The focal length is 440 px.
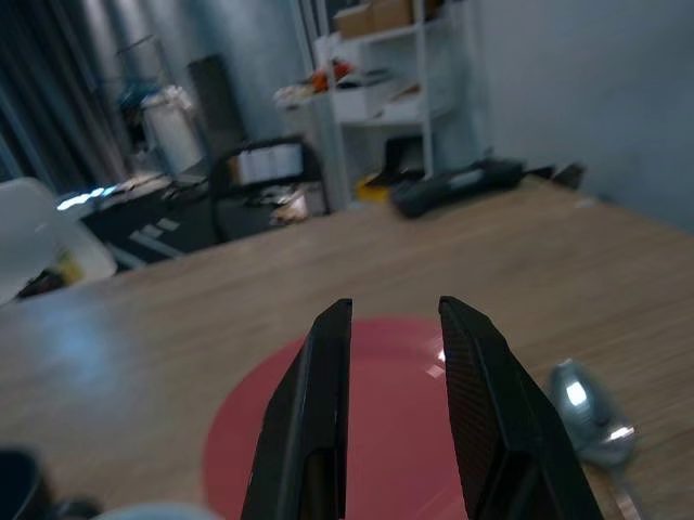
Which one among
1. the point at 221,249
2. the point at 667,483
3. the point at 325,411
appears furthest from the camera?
the point at 221,249

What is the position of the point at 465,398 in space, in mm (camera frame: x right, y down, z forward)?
(22, 27, 82)

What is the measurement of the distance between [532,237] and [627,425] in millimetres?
264

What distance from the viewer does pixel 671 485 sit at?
21.1 centimetres

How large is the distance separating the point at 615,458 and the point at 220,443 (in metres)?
0.23

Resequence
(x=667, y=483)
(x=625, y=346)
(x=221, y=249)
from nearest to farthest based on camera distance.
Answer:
(x=667, y=483) → (x=625, y=346) → (x=221, y=249)

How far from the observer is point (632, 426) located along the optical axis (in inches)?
9.56

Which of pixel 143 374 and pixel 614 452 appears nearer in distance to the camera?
pixel 614 452

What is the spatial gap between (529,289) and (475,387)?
34.2cm

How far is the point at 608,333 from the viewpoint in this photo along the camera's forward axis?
12.47 inches

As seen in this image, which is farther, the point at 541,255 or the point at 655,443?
the point at 541,255

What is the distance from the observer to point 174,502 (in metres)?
0.26

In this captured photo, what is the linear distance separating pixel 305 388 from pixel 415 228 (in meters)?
0.51

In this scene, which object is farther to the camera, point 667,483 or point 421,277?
point 421,277

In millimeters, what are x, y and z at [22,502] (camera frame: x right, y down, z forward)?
(-182, 140, 243)

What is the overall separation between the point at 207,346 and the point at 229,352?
0.03 metres

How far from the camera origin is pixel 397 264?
0.48 metres

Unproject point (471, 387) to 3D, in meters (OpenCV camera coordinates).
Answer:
(0.022, 0.024, 0.079)

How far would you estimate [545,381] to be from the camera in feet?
0.94

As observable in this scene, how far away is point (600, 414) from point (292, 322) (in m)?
0.27

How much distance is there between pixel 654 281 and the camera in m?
0.36

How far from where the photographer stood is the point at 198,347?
420 millimetres

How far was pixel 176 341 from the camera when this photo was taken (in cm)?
43.8
